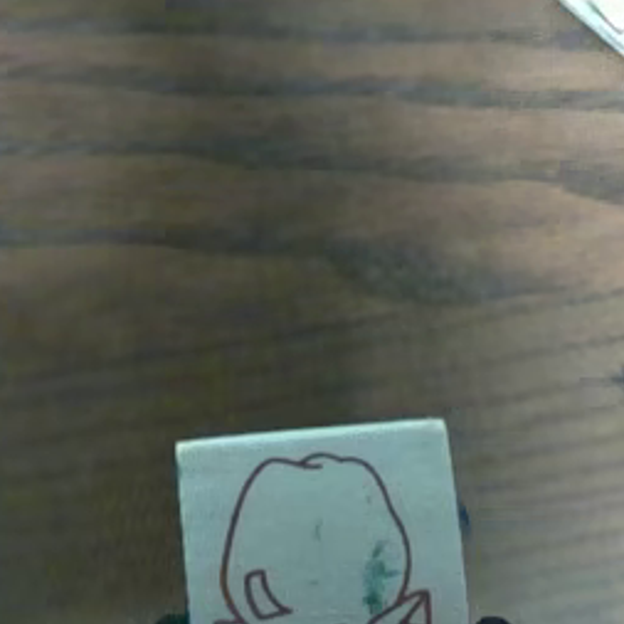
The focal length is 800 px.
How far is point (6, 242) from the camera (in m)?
0.127
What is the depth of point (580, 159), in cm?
14.4
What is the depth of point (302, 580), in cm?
8.3
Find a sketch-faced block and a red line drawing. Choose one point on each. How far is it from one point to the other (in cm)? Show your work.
Sketch-faced block: pixel (319, 511), depth ≈ 8.5 cm
Red line drawing: pixel (331, 612), depth ≈ 8.3 cm
Difference across the image ≈ 1.0 cm
Depth difference = 8.5 − 8.3 = 0.2 cm
Total distance = √(difference across the image² + depth difference²) = √(1.0² + 0.2²) = 1.0 cm
